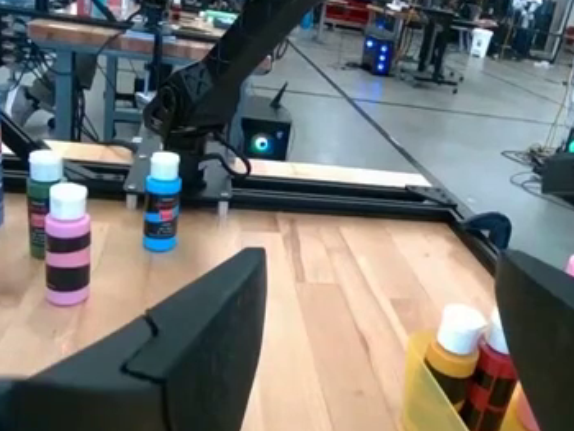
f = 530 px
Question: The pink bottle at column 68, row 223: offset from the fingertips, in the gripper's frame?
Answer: Left: 22.3 cm; down: 12.3 cm; forward: 28.4 cm

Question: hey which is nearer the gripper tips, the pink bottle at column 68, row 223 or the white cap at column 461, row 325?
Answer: The white cap

